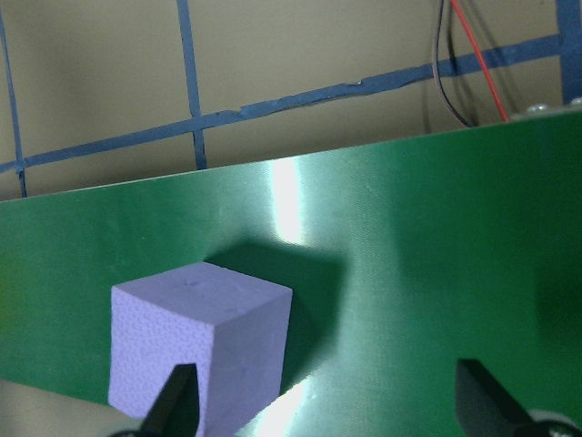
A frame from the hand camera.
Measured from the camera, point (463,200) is seventeen centimetres away.
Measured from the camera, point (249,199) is twenty-two centimetres away.
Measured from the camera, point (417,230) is eighteen centimetres away.
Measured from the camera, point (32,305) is thirty-three centimetres away.
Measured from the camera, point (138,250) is twenty-seven centimetres away.
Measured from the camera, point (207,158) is thirty-two centimetres away.
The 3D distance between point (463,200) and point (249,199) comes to eleven centimetres.
